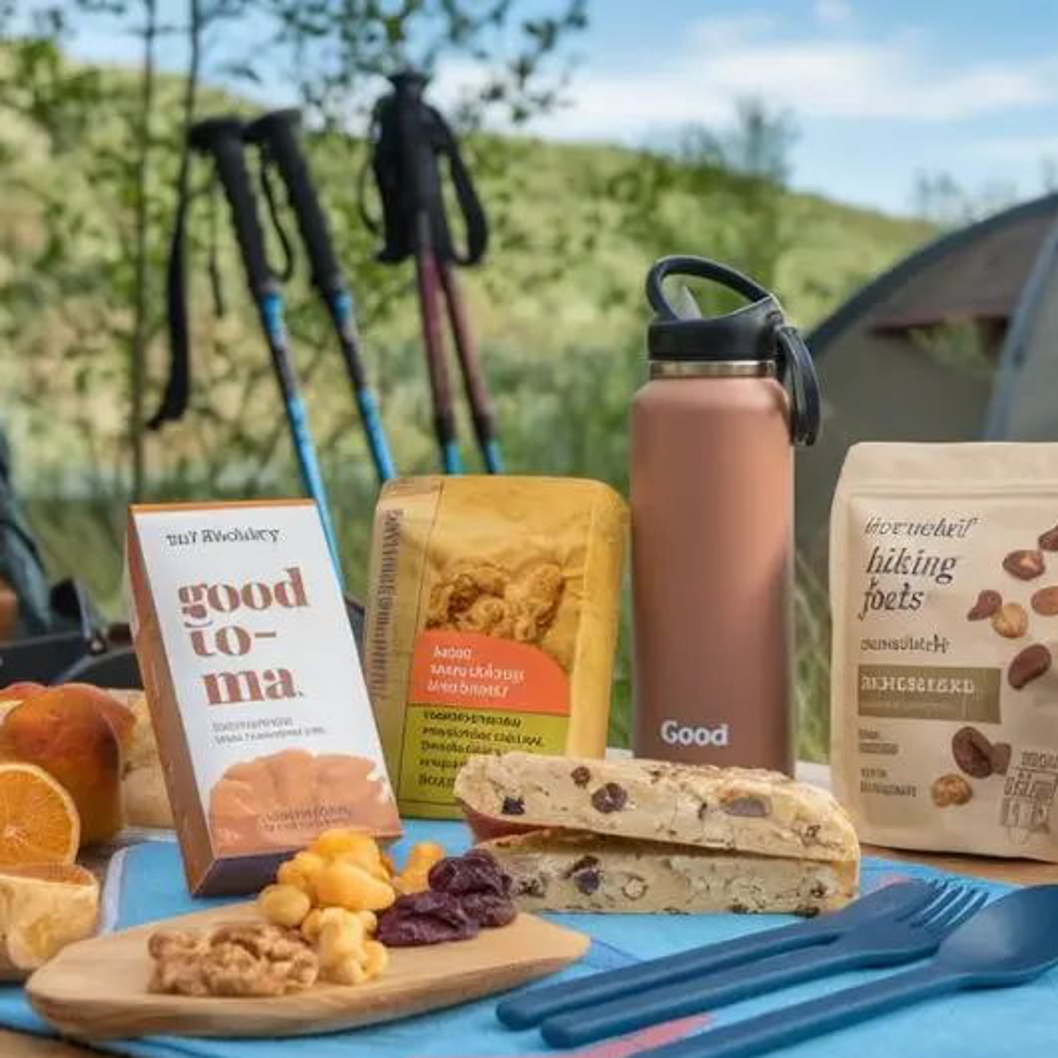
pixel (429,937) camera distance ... 1.26 m.
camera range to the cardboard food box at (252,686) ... 1.41 m.
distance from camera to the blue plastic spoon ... 1.26 m.
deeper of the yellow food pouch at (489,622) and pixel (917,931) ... The yellow food pouch at (489,622).
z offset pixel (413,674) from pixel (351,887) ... 0.28 m.
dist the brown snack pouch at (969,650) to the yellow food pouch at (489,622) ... 0.22 m.
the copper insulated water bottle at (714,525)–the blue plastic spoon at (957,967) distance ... 0.29 m.
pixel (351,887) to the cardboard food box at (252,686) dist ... 0.17 m.
